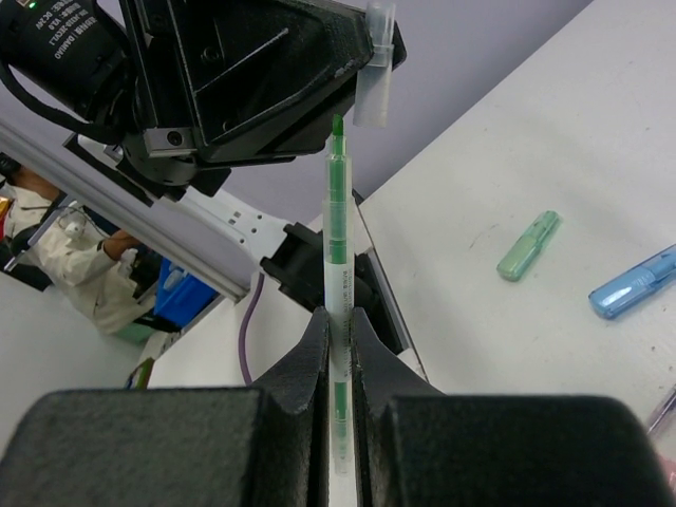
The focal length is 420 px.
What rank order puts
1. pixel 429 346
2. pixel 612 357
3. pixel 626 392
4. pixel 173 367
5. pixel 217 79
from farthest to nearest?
1. pixel 173 367
2. pixel 429 346
3. pixel 612 357
4. pixel 626 392
5. pixel 217 79

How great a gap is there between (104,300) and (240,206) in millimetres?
1239

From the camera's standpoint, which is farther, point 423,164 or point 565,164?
point 423,164

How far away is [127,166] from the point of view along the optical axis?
277 mm

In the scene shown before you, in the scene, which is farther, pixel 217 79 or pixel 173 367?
pixel 173 367

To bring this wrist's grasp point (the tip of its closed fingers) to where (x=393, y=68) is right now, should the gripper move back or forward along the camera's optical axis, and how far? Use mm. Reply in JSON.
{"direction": "back", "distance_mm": 24}

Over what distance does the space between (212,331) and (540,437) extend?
0.848 m

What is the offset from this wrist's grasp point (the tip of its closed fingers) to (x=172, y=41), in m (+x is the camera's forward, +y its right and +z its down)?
(0.011, -0.067, -0.103)

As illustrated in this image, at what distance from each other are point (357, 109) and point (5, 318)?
272.9 centimetres

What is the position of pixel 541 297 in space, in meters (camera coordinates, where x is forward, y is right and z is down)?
(0.390, 0.184, 0.035)

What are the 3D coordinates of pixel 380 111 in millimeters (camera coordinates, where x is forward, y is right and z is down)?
(124, 10, -44)

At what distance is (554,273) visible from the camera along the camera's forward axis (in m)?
0.395

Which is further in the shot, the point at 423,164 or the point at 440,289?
the point at 423,164

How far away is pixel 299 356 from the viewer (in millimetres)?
100

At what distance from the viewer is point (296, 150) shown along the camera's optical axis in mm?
177

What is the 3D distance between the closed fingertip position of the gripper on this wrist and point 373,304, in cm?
37.0

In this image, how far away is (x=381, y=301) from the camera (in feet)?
1.724

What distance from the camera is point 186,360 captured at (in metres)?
0.829

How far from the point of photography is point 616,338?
324 millimetres

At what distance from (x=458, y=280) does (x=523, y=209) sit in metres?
0.108

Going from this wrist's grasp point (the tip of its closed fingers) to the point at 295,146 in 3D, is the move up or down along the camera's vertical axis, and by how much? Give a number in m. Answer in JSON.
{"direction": "up", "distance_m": 0.065}

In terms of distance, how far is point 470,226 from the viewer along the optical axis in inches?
20.04

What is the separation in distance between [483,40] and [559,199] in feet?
1.162

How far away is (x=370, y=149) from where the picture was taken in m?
0.726

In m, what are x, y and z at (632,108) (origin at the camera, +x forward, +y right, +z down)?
(0.443, 0.309, -0.164)

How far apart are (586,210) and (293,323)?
0.425m

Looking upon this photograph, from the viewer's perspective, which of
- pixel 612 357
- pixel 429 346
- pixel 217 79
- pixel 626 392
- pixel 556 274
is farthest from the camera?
pixel 429 346
